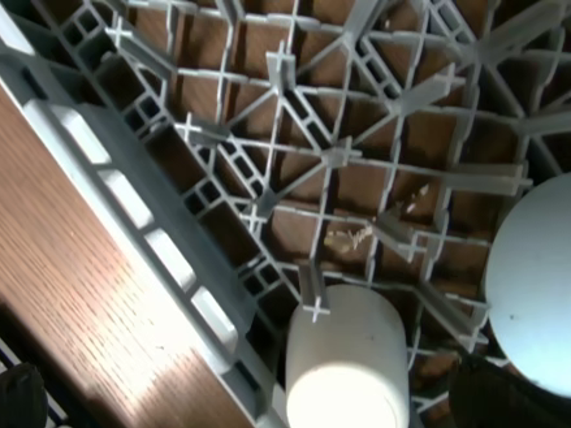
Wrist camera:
In the pointing direction, the distance still to close between the jaws and the grey dish rack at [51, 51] is 211 millimeters.
The lateral move that lines the hand up with the grey dish rack is 117 millimeters to the left.
